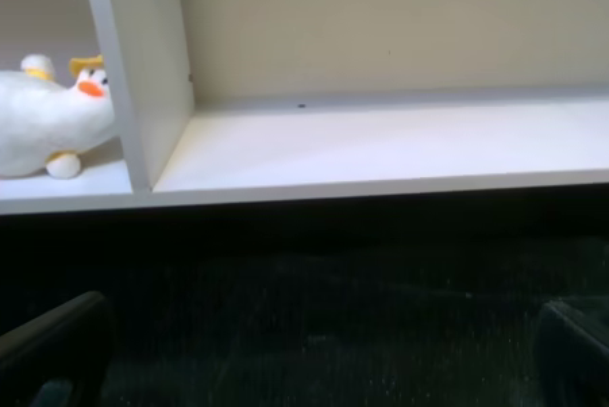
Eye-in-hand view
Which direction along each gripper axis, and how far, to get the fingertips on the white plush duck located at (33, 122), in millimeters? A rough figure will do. 203 millimetres left, 42 millimetres down and 203 millimetres forward
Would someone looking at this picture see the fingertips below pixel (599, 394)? No
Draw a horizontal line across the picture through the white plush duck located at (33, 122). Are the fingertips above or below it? Below
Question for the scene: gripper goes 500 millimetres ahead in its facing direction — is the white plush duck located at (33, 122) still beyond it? No
